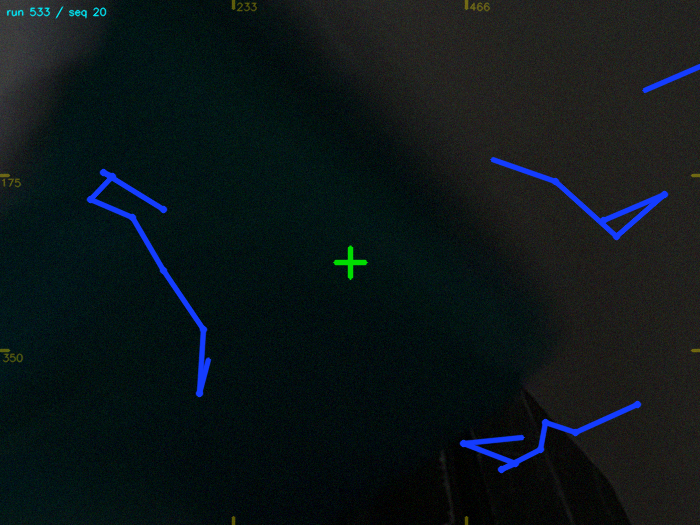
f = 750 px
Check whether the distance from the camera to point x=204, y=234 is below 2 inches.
No
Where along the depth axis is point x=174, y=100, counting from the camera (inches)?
2.7
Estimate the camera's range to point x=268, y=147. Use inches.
2.9
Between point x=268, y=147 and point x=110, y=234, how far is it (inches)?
0.7
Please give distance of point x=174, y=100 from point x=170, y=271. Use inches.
0.6
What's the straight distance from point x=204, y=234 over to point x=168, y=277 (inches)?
0.2
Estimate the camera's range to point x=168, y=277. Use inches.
2.6
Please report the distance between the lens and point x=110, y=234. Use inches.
2.5
